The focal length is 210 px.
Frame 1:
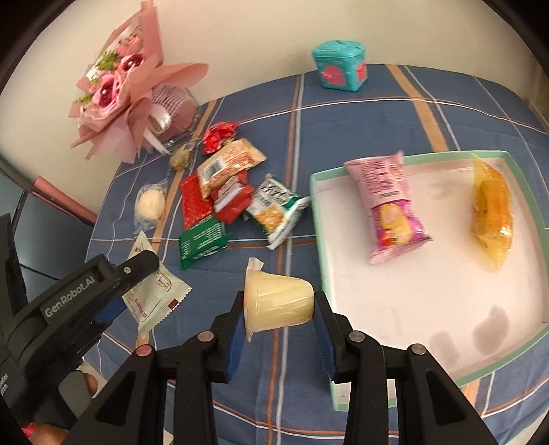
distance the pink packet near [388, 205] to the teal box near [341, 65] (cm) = 26.4
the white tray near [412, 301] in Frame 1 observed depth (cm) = 16.3
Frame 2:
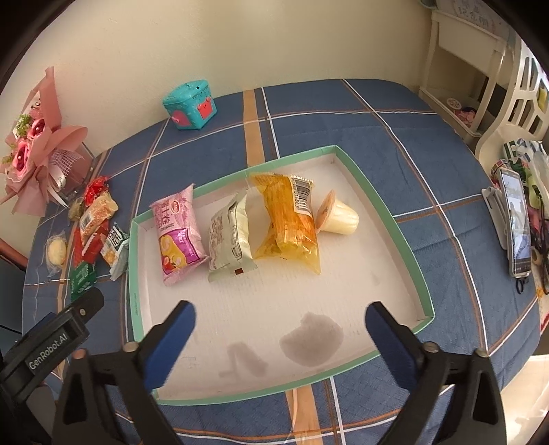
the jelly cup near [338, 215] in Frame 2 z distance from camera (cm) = 19.5
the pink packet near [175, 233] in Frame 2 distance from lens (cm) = 20.3
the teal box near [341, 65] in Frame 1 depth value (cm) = 24.1
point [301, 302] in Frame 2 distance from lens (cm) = 19.6
